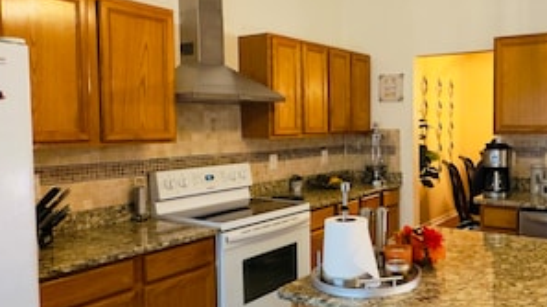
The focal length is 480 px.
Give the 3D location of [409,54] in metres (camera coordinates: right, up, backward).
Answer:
(1.28, 0.93, -4.33)

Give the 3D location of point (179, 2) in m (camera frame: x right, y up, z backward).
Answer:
(-0.59, 1.03, -3.52)

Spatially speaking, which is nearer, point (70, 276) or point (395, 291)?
point (395, 291)

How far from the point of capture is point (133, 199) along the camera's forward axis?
325cm

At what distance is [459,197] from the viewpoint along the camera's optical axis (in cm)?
551

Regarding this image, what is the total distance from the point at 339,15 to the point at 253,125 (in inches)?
66.1

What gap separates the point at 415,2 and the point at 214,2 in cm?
186

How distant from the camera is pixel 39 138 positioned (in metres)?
2.56

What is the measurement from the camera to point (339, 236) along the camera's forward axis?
1.59 meters

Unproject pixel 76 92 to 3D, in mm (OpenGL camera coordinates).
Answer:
(-935, 305, -2708)

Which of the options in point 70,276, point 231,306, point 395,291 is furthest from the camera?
point 231,306

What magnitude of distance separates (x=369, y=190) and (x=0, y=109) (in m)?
2.89

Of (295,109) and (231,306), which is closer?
(231,306)

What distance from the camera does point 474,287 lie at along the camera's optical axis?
1543mm

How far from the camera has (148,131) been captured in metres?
3.01

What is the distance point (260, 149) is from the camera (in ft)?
13.3

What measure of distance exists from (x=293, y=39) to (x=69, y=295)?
2.40 m

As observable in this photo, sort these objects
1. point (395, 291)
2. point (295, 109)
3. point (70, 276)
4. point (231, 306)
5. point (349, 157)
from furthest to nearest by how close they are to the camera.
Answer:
point (349, 157) → point (295, 109) → point (231, 306) → point (70, 276) → point (395, 291)

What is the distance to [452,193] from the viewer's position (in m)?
5.97

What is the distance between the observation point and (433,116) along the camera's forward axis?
5.25m

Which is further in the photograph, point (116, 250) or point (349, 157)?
point (349, 157)

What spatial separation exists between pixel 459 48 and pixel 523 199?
4.82ft

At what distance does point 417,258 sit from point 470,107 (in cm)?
488
